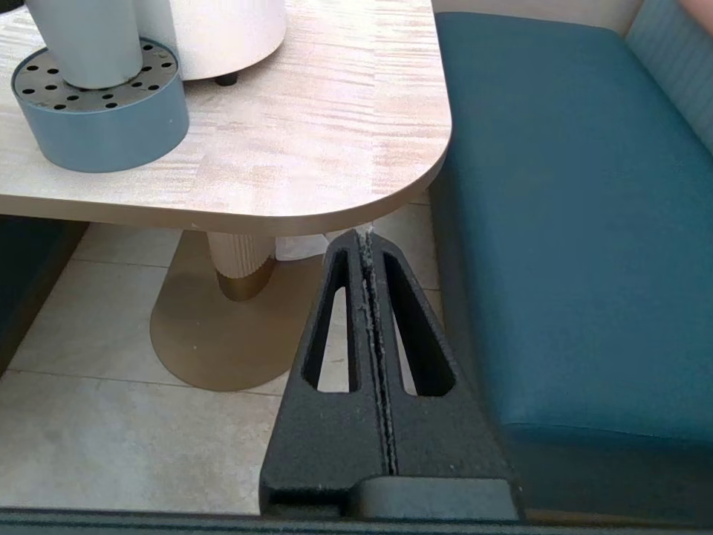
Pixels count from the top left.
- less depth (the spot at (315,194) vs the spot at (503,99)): the spot at (315,194)
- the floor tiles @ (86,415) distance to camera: 0.948 m
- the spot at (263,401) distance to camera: 1.017 m
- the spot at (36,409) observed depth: 0.945 m
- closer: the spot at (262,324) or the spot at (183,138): the spot at (183,138)
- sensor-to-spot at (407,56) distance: 0.498 m
